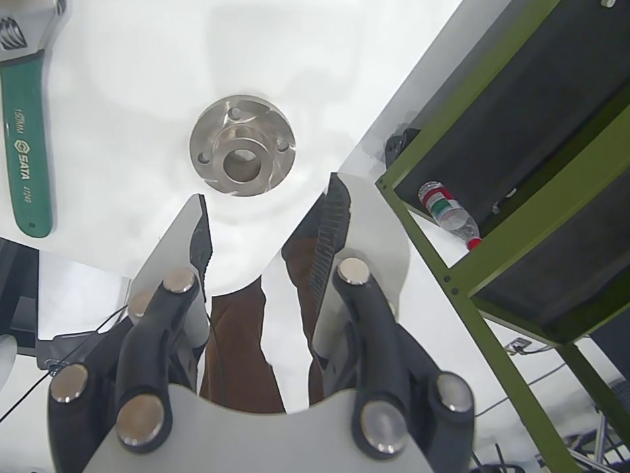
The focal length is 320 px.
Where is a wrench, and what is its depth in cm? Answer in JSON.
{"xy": [17, 23], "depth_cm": 13.3}
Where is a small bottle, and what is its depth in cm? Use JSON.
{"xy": [437, 200], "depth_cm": 73.8}
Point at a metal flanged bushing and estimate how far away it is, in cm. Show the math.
Position in the image: (241, 144)
Edges: (206, 110), (278, 182)
Span in pixels = sqrt((278 - 206)^2 + (182 - 110)^2) = 102 px
Physical span ≈ 5.3 cm
Distance from the camera = focal length * physical span / span in pixels = 320 * 5.3 / 102 = 16.6 cm
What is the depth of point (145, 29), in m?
0.143
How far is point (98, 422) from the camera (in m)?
0.063
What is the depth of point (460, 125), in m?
0.679
